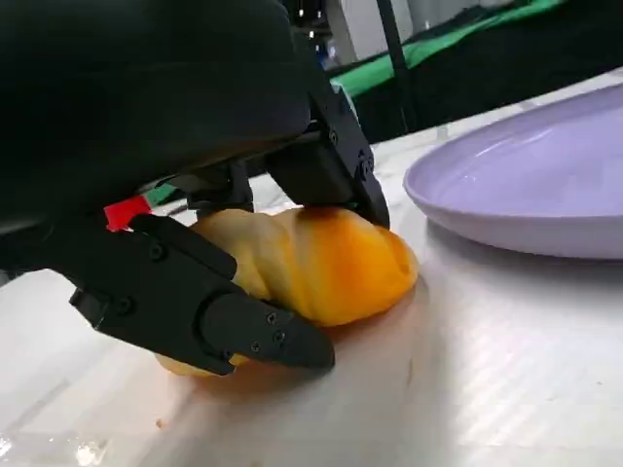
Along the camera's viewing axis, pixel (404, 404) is 12.0 centimeters out.
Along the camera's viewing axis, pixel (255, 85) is 7.6 centimeters out.
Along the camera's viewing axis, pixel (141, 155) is 6.0 centimeters out.
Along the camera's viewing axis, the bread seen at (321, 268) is 14.1 centimeters out.
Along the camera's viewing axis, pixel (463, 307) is 15.3 centimeters out.
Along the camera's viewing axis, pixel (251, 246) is 13.6 centimeters out.
